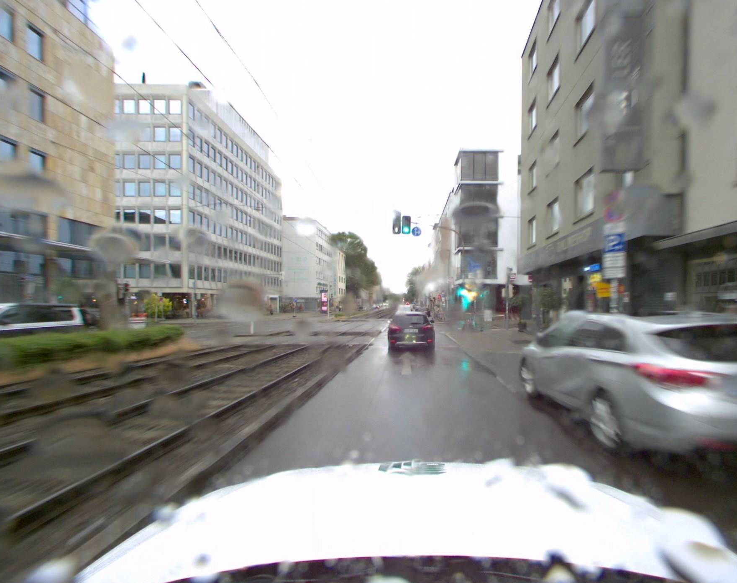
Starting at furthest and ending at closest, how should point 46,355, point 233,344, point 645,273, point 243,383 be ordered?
point 233,344, point 645,273, point 46,355, point 243,383

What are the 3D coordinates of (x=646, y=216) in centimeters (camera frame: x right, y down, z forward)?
(700, -185, 962)

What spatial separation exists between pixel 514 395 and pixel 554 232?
13.0m

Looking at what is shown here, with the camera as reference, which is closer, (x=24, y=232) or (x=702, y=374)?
(x=702, y=374)

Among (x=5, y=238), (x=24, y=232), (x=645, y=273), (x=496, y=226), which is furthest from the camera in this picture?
(x=496, y=226)

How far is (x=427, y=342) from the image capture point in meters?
14.2

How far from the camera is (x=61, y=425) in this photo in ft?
20.1

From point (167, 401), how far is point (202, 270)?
170 feet

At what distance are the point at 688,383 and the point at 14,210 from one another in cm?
2954

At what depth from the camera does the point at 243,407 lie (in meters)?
7.05

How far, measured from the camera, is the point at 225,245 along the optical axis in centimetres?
6279

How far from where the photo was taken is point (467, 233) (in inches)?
1784

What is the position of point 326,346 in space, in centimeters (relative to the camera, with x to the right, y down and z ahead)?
(-176, 242, 1816)

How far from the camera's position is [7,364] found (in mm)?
9691

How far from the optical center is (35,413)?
6.86m

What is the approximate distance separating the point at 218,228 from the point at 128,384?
183 feet

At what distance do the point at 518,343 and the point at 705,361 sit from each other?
13489 mm

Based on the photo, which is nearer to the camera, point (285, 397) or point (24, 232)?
point (285, 397)

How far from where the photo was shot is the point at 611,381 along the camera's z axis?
393 centimetres

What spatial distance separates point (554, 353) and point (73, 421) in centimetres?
708

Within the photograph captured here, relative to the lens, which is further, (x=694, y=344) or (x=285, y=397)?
(x=285, y=397)

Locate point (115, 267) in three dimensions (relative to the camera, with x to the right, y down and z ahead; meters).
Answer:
(-17.30, -1.53, 29.98)

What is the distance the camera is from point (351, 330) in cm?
2862
